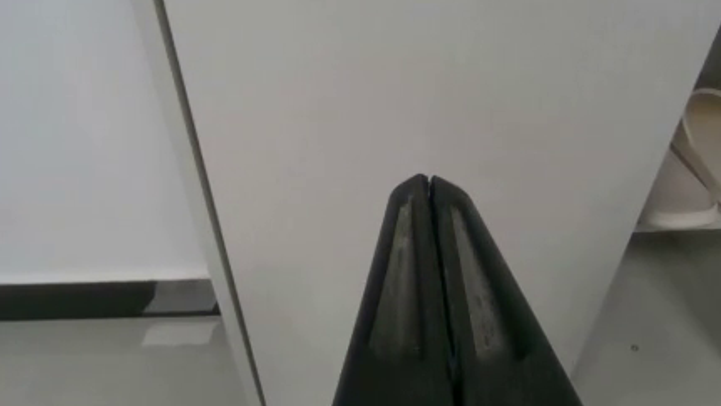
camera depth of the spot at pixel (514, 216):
38 cm
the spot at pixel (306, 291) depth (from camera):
43 cm
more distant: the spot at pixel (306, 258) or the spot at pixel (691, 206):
The spot at pixel (691, 206)
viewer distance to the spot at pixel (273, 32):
29 cm
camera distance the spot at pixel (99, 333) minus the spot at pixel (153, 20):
55 cm
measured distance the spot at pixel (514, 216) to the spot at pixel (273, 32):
20 cm
